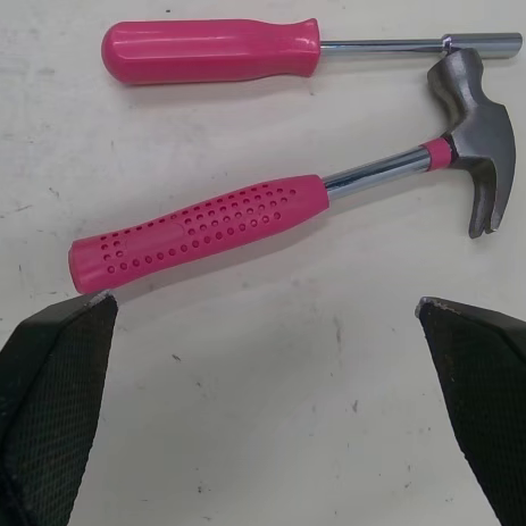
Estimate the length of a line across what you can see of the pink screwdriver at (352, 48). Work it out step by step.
Real size ≈ 17.7 cm
Endpoints: (102, 53), (520, 46)
Size in pixels = √((520 − 102)² + (53 − 46)²) = 418 px
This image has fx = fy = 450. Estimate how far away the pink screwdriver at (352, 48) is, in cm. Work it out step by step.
Depth = focal length × real size ÷ size in pixels = 450 × 17.7 ÷ 418 = 19.1 cm
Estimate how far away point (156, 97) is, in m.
0.188
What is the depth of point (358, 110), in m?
0.190
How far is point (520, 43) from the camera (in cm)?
19.0
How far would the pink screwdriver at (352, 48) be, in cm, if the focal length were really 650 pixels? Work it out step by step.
Depth = focal length × real size ÷ size in pixels = 650 × 17.7 ÷ 418 = 27.5 cm
